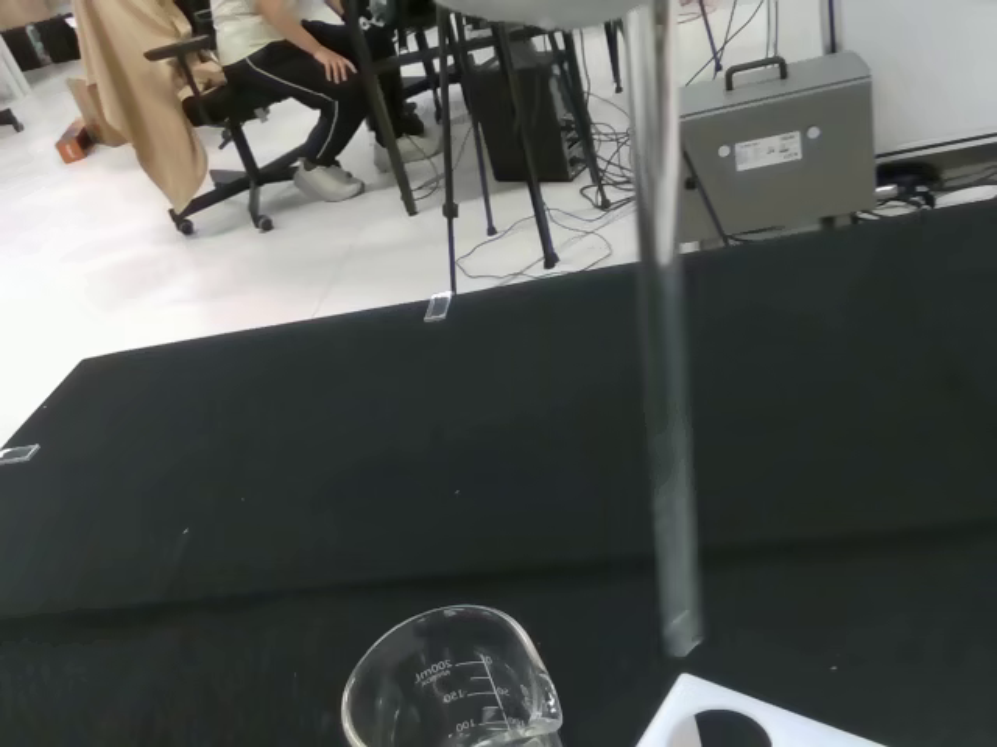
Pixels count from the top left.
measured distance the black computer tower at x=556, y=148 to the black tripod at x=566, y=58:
0.276m
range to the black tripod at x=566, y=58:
2.834m
